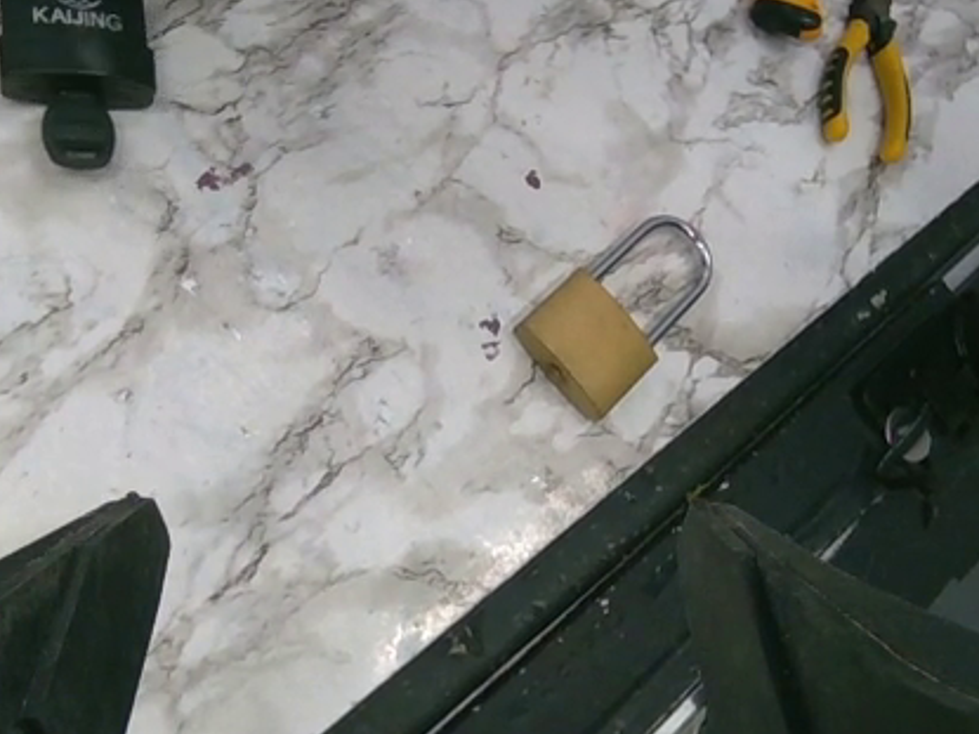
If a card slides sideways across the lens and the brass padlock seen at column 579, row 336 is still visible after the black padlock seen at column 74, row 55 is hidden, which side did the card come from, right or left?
left

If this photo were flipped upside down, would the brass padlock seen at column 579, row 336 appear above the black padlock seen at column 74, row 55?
yes

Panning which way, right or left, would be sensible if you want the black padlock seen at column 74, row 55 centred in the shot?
left

